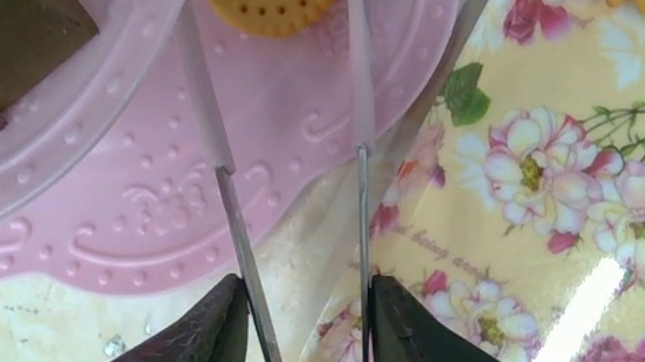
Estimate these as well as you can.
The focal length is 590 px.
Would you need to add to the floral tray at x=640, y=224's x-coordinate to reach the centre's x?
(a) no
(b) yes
a
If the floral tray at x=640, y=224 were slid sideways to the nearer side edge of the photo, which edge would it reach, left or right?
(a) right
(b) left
a
